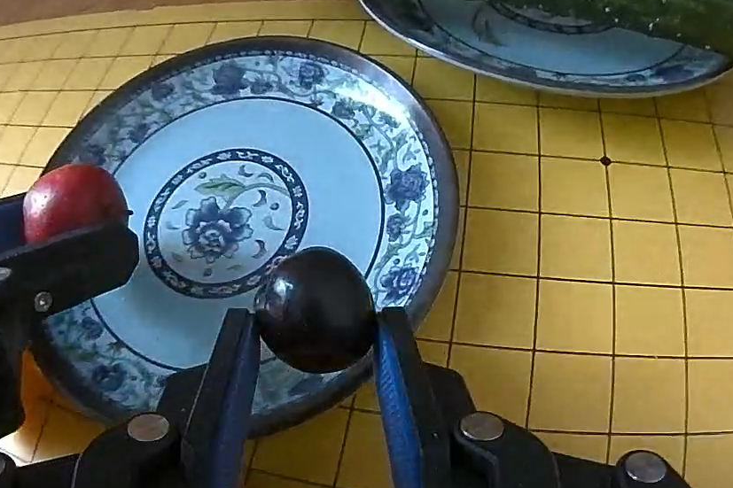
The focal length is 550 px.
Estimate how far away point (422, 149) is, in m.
0.169
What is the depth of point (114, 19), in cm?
27.0
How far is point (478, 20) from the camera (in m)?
0.205
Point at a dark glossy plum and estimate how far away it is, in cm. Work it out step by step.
Position in the image: (318, 309)
Opposite edges: (288, 257), (341, 370)
Size in the image = sqrt((341 - 288)^2 + (370 - 257)^2) = 125 px
Real size ≈ 2.7 cm
Depth = focal length * real size / size in the image = 550 * 2.7 / 125 = 11.9 cm
